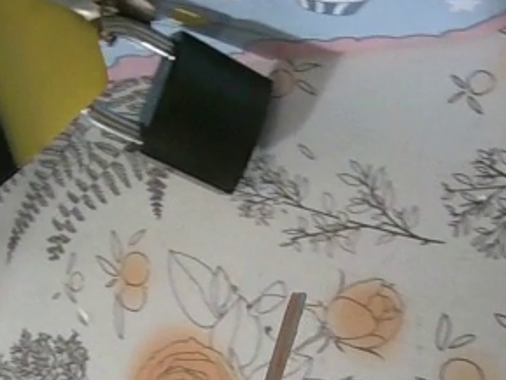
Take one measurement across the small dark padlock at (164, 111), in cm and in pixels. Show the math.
Actual size ≈ 3.1 cm
Edge pixels: (144, 153), (200, 41)
Size in the image = √((200 - 144)² + (153 - 41)²) = 125 px
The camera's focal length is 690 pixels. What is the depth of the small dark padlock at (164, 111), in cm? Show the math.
Depth = focal length · actual size / size in the image = 690 · 3.1 / 125 = 17.1 cm
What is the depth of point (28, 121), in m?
0.123
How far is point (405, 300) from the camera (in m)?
0.154
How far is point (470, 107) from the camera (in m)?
0.150
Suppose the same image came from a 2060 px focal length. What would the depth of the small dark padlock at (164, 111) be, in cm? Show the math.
Depth = focal length · actual size / size in the image = 2060 · 3.1 / 125 = 51.1 cm
